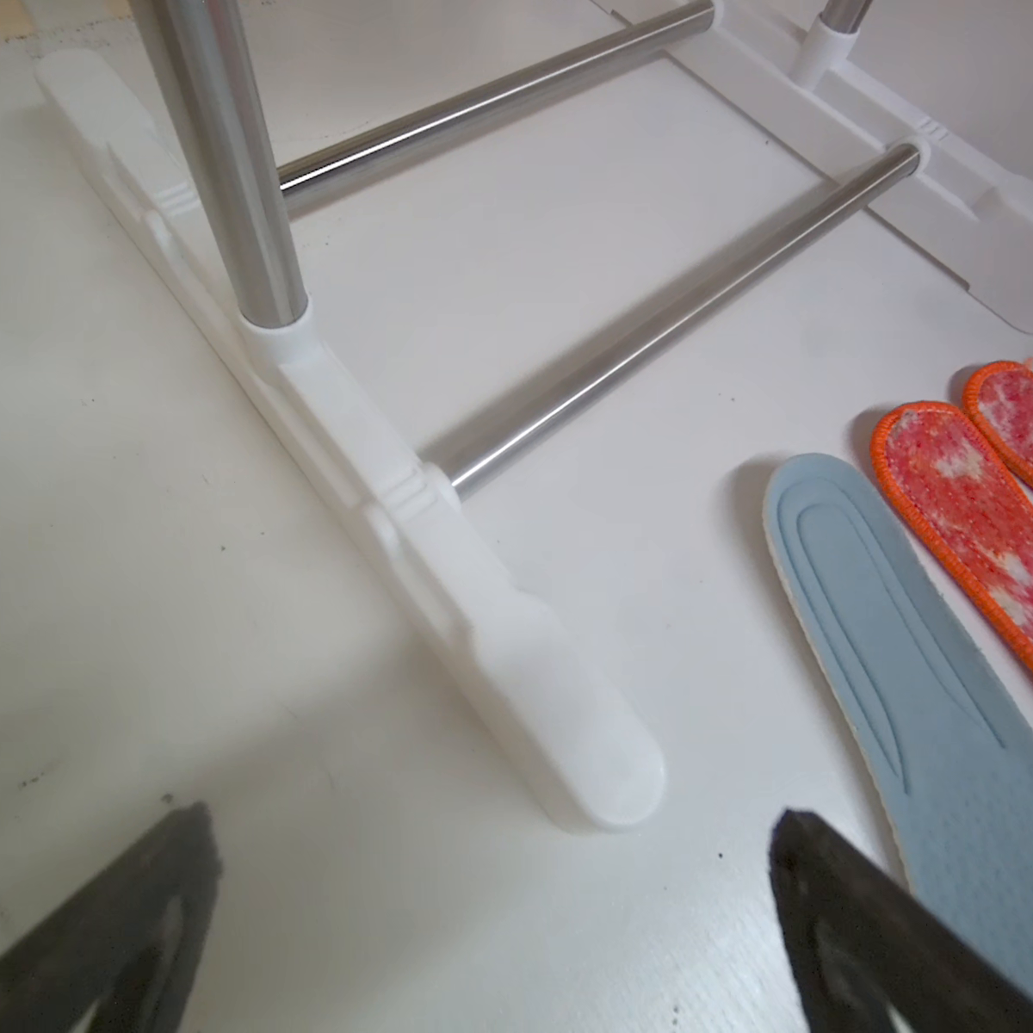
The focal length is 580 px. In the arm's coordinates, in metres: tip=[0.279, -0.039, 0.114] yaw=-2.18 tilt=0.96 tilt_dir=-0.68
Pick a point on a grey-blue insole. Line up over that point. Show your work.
Grey-blue insole: pixel (1010, 866)
Going straight down, the gripper lands at: (464, 840)
Error right in the image ≈ 0.194 m
Error up in the image ≈ -0.009 m
Image right, in the arm's axes = (cos(yaw), sin(yaw)) = (cos(-2.18), sin(-2.18)) = (-0.572, -0.820)
Image up, in the arm's axes = (-sin(yaw), cos(yaw)) = (0.820, -0.572)
Move = error right * image right + error up * image up = 0.194 * (-0.572, -0.820) + (-0.009) * (0.820, -0.572) = (-0.118, -0.154) m
New position = tip + move = (0.279, -0.039) + (-0.118, -0.154) = (0.161, -0.193) m
Distance to move = sqrt((-0.118)^2 + (-0.154)^2) = 0.194 m
Lined up to begin with (within 0.02 m)? 0.194 >= 0.02, so no
